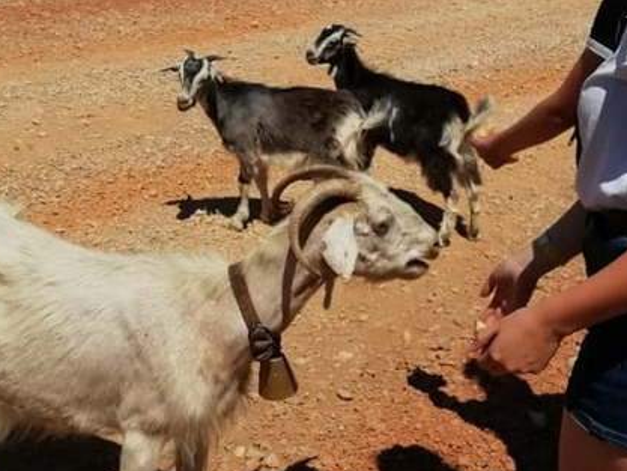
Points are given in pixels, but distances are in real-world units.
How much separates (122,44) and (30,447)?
5.64 m

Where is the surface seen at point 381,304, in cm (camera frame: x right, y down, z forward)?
(37, 38, 553)

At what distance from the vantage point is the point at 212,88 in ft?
23.4

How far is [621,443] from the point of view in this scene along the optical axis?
2.12 metres

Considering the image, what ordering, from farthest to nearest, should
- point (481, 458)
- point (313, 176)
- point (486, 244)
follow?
point (486, 244) > point (481, 458) > point (313, 176)

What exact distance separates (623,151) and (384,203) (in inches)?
65.9

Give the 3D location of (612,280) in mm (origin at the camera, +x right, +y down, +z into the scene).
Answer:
(550, 83, 1854)

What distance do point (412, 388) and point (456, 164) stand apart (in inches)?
84.6

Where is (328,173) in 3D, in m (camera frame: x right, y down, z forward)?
(0.05, -0.21, 3.48)

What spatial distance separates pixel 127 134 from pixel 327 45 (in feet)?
5.44

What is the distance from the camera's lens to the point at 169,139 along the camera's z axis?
25.5 ft

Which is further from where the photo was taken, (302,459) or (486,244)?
(486,244)

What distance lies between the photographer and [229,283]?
11.8ft

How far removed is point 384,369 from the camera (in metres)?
5.03

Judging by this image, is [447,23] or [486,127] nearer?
[486,127]

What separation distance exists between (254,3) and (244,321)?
787 cm

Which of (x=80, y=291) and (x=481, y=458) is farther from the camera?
(x=481, y=458)

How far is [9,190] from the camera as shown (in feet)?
21.9

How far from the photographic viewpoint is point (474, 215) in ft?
21.9

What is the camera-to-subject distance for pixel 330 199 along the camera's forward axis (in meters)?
3.46

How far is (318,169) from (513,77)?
6.13 meters

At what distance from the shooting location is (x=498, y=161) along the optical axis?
309 centimetres

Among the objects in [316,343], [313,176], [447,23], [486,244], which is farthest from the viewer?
[447,23]
